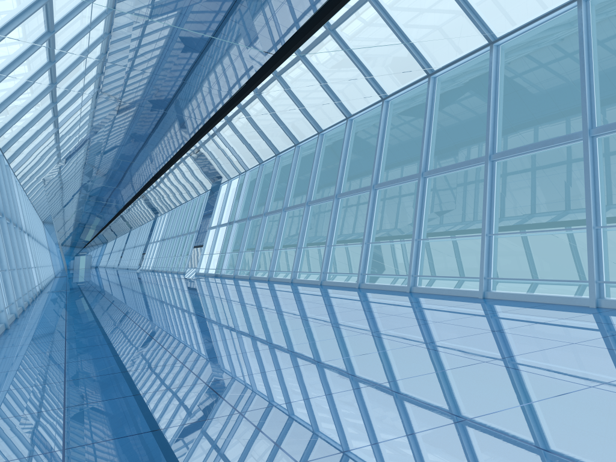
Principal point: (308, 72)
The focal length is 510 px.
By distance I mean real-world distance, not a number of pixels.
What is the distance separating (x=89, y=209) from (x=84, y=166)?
14.4 m

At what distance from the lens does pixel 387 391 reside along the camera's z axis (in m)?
3.46

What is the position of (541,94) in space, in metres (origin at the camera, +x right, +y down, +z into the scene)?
(24.30, 2.34, 53.09)

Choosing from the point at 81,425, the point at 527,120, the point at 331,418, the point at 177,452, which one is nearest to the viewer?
the point at 177,452

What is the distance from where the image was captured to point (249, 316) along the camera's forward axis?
7.90 m

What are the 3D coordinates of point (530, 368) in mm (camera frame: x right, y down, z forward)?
(1641, 2186, 3759)

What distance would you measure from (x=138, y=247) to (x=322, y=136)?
44.1m

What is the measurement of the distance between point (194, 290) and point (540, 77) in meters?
48.3

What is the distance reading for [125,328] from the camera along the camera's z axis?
7.65 meters

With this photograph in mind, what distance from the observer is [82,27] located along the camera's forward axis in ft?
23.1

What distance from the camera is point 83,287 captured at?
21.6m

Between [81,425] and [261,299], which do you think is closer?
[81,425]

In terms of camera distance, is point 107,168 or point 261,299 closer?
point 261,299

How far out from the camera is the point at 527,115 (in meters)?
51.9

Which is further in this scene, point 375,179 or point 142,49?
point 375,179

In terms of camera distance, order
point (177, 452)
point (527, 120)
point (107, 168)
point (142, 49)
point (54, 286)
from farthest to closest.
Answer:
point (527, 120), point (54, 286), point (107, 168), point (142, 49), point (177, 452)

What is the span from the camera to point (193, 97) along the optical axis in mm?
9295

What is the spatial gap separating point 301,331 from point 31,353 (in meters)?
3.21

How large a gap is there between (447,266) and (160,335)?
3922 cm

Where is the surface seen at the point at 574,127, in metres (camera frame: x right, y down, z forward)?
(27.49, 5.67, 52.60)

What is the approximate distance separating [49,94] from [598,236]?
31.7ft

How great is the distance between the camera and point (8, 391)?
4.23m

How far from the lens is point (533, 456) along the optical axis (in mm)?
2301
